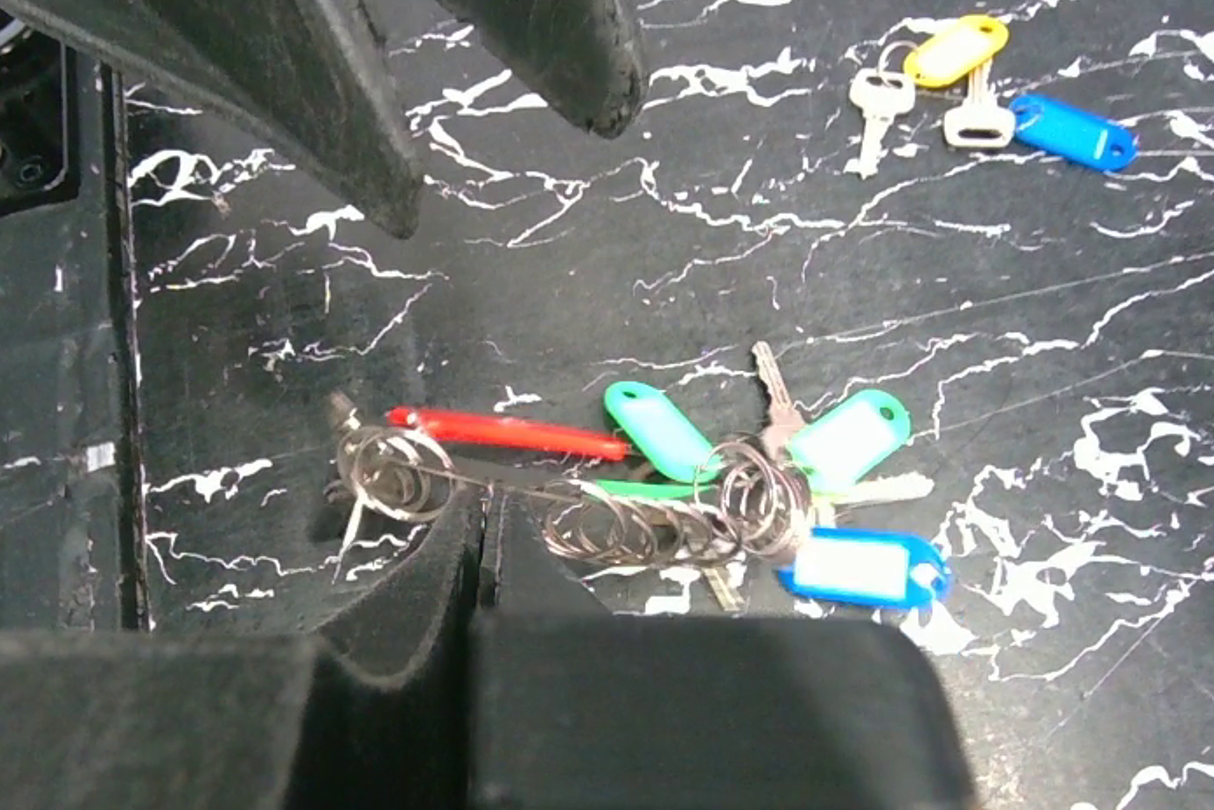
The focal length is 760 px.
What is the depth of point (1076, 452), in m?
0.250
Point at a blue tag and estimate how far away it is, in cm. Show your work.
Position in the image: (1064, 130)
Edges: (1013, 113), (1135, 156)
Apparent size = sqrt((1135 - 1013)^2 + (156 - 113)^2) = 129 px
Real size: about 4.8 cm
Depth = focal length * real size / apparent size = 760 * 4.8 / 129 = 28.3 cm
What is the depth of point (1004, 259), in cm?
27.7
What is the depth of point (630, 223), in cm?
28.8
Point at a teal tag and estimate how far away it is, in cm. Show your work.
Position in the image: (844, 445)
Edges: (832, 409), (871, 467)
Apparent size = sqrt((871 - 832)^2 + (467 - 409)^2) = 70 px
Real size: about 2.3 cm
Depth = focal length * real size / apparent size = 760 * 2.3 / 70 = 25.0 cm
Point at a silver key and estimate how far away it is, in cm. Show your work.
Position in the image: (976, 121)
Edges: (943, 126), (998, 102)
Apparent size = sqrt((998 - 943)^2 + (126 - 102)^2) = 60 px
Real size: about 2.5 cm
Depth = focal length * real size / apparent size = 760 * 2.5 / 60 = 31.7 cm
